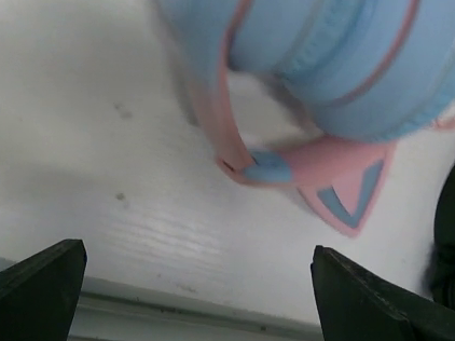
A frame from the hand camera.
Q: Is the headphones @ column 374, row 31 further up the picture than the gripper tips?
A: Yes.
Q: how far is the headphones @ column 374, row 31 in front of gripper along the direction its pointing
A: Roughly 4.9 cm.
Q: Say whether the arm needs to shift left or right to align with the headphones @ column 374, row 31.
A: Confirmed: right.
